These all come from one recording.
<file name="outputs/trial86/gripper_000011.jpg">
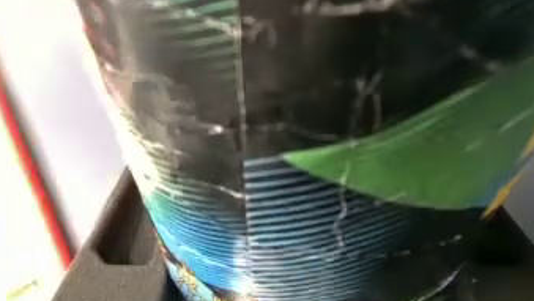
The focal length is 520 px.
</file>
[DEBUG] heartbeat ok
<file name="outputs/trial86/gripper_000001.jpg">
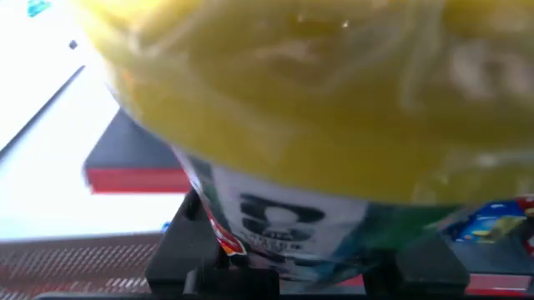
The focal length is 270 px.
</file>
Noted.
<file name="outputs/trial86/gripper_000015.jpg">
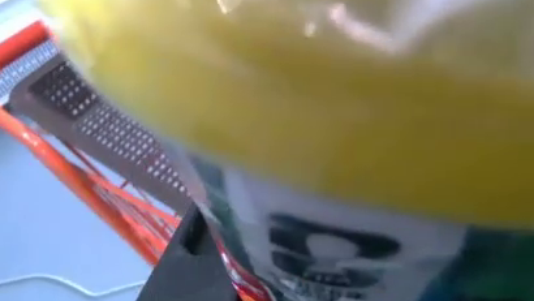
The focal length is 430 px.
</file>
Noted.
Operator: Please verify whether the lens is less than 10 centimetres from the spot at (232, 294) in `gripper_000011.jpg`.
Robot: yes
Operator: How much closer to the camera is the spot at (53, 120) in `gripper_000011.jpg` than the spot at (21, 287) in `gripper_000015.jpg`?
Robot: 108.1 centimetres
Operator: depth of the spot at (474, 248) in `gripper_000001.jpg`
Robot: 70.0 centimetres
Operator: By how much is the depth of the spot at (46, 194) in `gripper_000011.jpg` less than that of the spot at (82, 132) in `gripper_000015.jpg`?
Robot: 30.3 centimetres
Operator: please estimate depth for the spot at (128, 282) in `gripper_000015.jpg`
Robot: 135.7 centimetres
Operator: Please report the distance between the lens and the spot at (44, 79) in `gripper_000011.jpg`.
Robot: 32.2 centimetres
